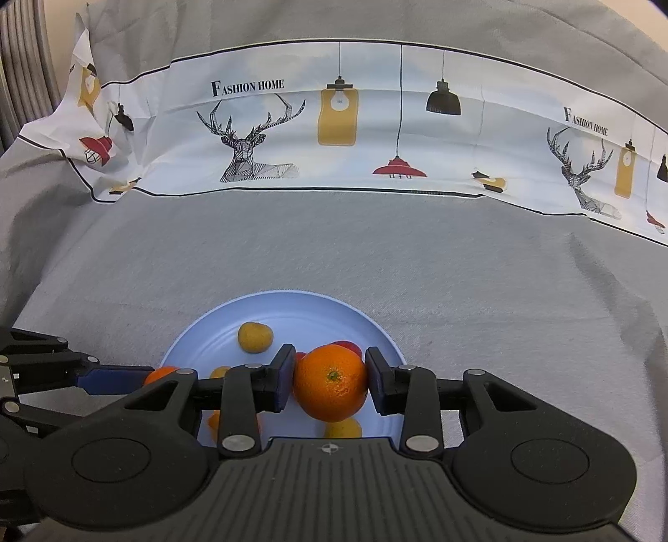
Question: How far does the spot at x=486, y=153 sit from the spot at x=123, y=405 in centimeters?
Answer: 56.6 cm.

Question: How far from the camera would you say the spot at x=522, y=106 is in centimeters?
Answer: 39.8 cm.

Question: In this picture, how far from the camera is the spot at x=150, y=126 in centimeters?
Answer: 47.6 cm.

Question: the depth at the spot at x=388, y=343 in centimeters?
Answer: 24.2 cm.

